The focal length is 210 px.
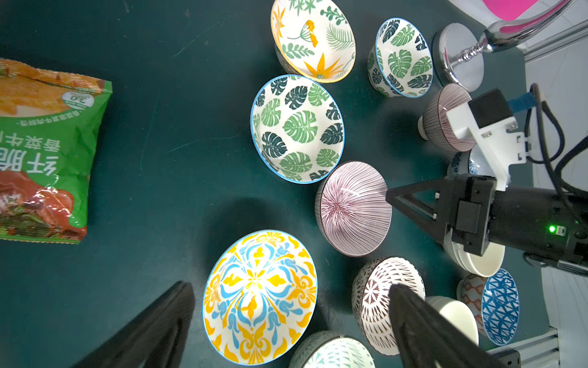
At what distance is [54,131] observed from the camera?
171 millimetres

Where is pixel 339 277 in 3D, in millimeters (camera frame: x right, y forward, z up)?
(72, 304, -137)

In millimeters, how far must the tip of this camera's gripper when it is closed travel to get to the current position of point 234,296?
171

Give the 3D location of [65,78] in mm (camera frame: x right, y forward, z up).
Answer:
(-202, 184, 83)

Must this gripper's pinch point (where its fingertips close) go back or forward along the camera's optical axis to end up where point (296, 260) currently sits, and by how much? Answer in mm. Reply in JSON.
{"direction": "forward", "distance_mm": 147}

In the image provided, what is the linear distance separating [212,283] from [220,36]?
10.83 inches

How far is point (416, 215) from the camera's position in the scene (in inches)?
9.07

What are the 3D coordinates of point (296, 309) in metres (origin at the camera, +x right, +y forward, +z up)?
(0.006, 0.233, -0.139)

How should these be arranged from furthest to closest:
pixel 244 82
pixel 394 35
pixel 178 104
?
pixel 394 35 → pixel 244 82 → pixel 178 104

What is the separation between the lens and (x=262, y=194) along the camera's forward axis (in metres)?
0.27

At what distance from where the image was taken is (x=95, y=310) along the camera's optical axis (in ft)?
0.66

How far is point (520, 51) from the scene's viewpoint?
58.3cm

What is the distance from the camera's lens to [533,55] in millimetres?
592

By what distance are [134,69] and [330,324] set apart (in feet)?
1.28

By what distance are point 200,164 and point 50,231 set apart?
0.14 meters

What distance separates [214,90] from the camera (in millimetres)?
259

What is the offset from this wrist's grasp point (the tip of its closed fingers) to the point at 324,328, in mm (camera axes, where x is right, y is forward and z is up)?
(46, 193, -147)

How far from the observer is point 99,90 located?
0.19 metres

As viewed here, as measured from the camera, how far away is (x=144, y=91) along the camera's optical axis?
231 millimetres

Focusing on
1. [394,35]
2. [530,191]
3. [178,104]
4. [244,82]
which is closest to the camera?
[530,191]

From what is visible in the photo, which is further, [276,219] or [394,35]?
[394,35]

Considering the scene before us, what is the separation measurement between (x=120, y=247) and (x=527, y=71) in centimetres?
100.3

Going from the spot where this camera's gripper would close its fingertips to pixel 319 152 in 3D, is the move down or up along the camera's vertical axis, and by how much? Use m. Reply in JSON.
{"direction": "up", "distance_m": 0.083}

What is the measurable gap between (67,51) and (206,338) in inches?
12.56

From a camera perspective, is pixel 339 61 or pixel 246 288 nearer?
pixel 246 288

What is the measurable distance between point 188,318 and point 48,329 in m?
0.21

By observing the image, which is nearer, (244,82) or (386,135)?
(244,82)
